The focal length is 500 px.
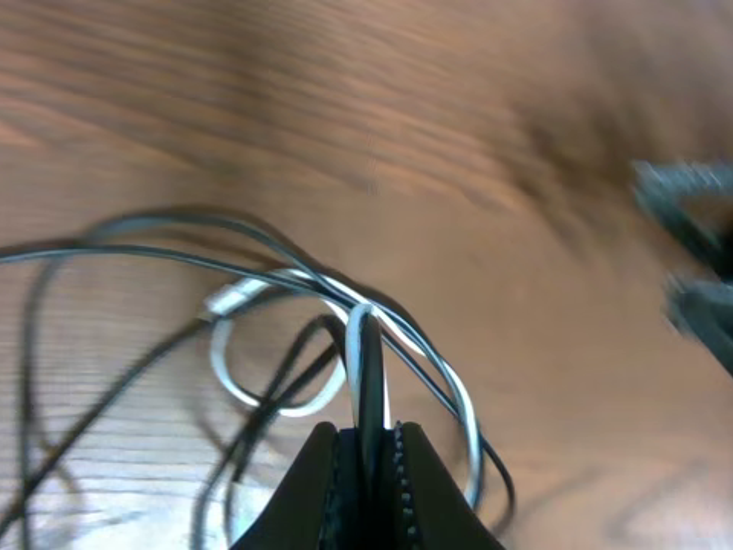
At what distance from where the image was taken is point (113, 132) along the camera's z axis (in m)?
0.259

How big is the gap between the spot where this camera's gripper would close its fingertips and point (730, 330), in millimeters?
164

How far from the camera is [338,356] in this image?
29.3cm

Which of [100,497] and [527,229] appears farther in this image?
[527,229]

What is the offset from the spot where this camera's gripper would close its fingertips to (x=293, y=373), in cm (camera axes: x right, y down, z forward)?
(-4.1, 2.3, 18.9)

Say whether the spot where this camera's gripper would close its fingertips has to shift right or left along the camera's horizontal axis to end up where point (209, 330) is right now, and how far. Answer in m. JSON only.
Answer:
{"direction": "left", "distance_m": 0.085}

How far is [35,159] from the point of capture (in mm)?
246

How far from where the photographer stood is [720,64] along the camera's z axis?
42.3cm

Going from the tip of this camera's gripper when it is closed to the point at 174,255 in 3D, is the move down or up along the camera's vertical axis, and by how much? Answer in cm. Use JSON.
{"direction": "up", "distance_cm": 4.4}

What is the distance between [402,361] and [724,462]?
0.996 feet

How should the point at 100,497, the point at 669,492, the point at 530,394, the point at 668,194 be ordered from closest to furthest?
1. the point at 668,194
2. the point at 100,497
3. the point at 530,394
4. the point at 669,492

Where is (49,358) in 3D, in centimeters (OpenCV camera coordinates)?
(-15.6, 4.1, 24.4)

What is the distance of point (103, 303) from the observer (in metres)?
0.253

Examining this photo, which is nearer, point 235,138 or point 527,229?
point 235,138

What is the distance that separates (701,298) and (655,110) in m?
0.279

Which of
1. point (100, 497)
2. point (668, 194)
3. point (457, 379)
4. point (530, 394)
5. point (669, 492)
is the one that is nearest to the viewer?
point (668, 194)

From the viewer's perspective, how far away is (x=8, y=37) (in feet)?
0.802

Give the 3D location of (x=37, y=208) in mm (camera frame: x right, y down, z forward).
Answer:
(-163, -33, 245)

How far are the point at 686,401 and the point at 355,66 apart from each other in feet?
1.173

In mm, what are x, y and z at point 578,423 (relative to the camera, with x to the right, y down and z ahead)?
(151, 106, 351)

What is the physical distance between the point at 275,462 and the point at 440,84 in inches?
10.08

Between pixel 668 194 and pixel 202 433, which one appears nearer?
pixel 668 194

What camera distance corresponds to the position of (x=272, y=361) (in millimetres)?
280

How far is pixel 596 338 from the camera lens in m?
0.361

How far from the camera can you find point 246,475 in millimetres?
272

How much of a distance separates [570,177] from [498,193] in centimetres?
6.5

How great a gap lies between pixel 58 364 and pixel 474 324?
238 millimetres
